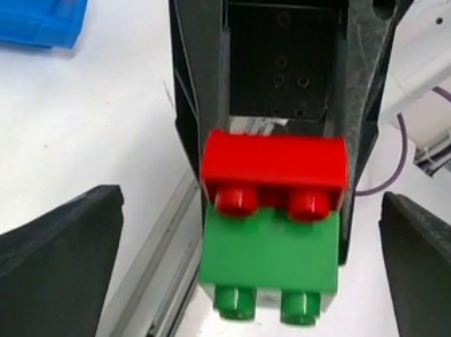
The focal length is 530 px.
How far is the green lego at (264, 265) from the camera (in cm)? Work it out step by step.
Physical size ~ 3.0 cm
Opposite edges: (200, 261), (338, 270)
Apparent size = sqrt((338 - 200)**2 + (270 - 261)**2) = 138 px
Distance = focal length * physical size / apparent size = 530 * 3.0 / 138 = 11.5 cm
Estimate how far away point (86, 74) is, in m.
0.609
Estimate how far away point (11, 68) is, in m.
0.554
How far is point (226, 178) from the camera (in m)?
0.112
